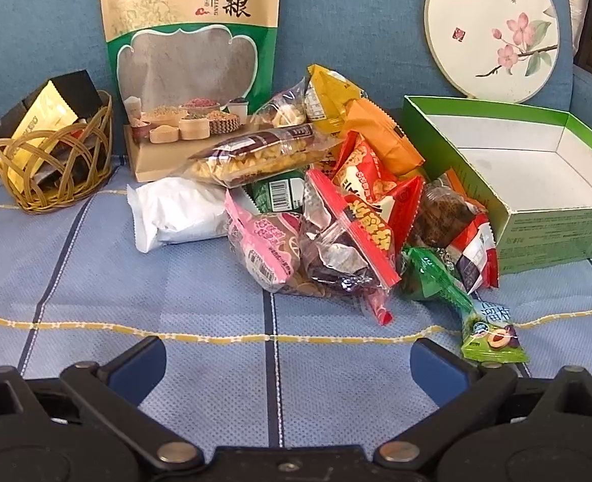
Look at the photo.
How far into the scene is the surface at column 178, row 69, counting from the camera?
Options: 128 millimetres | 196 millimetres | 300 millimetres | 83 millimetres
300 millimetres
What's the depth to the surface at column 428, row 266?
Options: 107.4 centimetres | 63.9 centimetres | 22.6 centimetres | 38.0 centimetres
22.6 centimetres
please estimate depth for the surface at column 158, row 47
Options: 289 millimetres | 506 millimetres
289 millimetres
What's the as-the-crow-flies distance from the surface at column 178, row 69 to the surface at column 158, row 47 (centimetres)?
2.9 centimetres.
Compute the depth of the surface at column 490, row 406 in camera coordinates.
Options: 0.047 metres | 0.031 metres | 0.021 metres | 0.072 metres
0.072 metres
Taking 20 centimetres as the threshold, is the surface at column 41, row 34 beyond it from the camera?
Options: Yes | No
Yes
